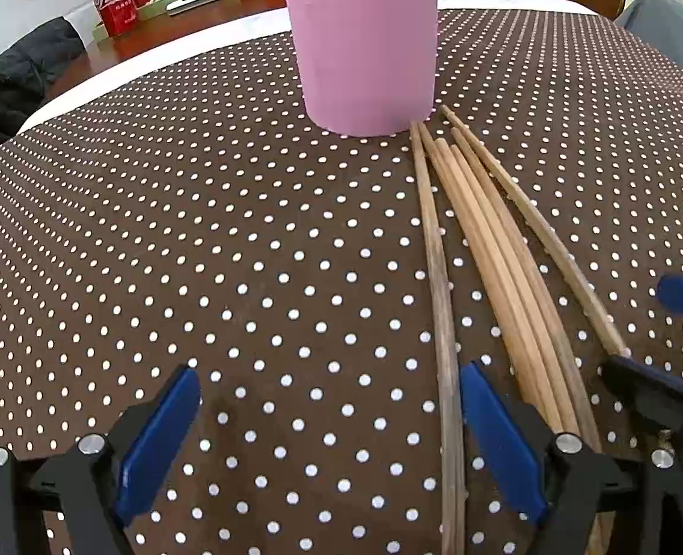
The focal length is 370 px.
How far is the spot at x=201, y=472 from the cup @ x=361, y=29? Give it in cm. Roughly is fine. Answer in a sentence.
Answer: The distance separating the spot at x=201, y=472 and the cup @ x=361, y=29 is roughly 19 cm.
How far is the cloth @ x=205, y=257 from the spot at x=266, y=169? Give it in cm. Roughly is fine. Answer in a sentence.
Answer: The distance separating the cloth @ x=205, y=257 and the spot at x=266, y=169 is roughly 6 cm.
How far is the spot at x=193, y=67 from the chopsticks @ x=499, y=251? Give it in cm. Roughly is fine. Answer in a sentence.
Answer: The distance separating the spot at x=193, y=67 and the chopsticks @ x=499, y=251 is roughly 30 cm.
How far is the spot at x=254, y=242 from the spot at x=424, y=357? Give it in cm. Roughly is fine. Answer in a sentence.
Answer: The distance separating the spot at x=254, y=242 and the spot at x=424, y=357 is roughly 9 cm.
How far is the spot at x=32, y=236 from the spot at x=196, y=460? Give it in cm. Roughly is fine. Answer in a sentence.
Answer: The distance separating the spot at x=32, y=236 and the spot at x=196, y=460 is roughly 20 cm.
